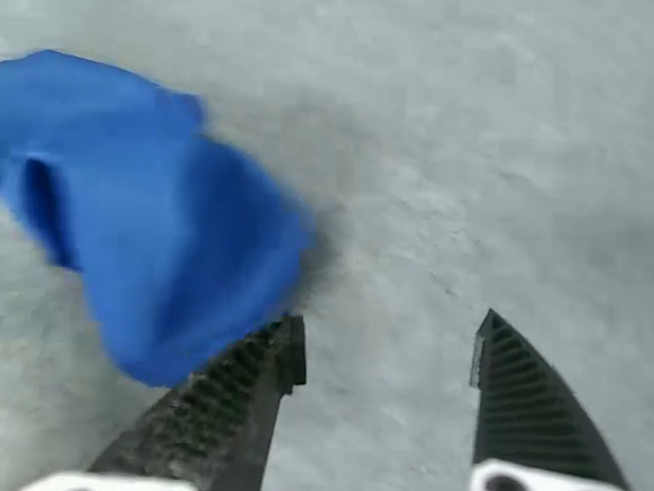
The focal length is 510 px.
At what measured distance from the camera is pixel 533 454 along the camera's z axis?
85 millimetres

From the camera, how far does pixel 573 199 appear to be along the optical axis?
0.848 feet

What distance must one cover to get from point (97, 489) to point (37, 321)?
0.249 meters

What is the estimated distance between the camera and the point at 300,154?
10.85 inches

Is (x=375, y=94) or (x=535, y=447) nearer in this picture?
(x=535, y=447)

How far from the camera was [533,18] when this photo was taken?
0.265 m

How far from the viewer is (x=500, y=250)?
0.261 meters

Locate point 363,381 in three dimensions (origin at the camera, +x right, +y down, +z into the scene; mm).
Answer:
(19, 70, 266)

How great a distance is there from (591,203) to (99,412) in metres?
0.280

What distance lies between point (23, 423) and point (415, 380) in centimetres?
21.6

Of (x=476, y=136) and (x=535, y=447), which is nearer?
(x=535, y=447)

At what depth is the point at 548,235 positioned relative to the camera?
0.259 m

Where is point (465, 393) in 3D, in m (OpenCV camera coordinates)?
(0.070, 0.075, 0.261)

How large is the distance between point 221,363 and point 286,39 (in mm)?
219

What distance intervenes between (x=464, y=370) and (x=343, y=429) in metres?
0.069

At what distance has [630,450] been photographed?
25.0 cm

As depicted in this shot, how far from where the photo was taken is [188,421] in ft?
0.303

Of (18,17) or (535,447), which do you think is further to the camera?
(18,17)

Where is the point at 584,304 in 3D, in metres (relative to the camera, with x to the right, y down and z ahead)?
(0.127, 0.029, 0.256)

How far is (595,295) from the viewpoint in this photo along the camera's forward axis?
0.837ft

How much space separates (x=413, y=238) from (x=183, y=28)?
0.172 metres
